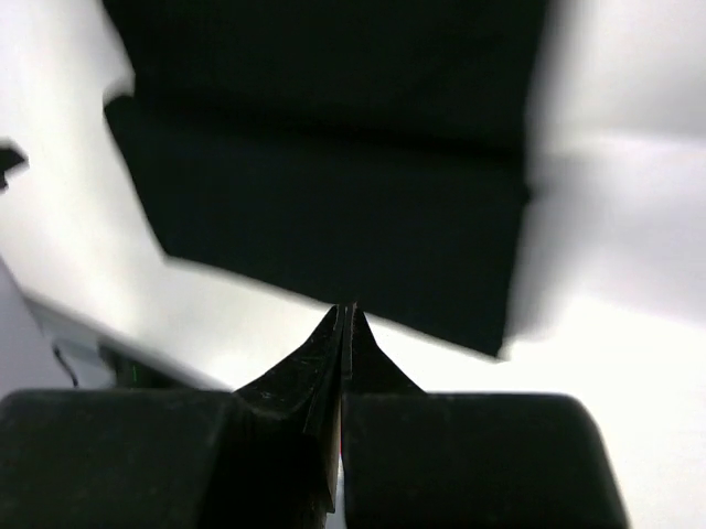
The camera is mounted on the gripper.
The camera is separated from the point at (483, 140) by 20 cm.
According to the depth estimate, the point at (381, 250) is 26 cm from the camera.
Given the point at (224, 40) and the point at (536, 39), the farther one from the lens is the point at (224, 40).
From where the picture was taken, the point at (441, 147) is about 22 cm away.
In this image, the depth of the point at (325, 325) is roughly 12 cm.
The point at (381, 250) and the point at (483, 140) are 9 cm apart.
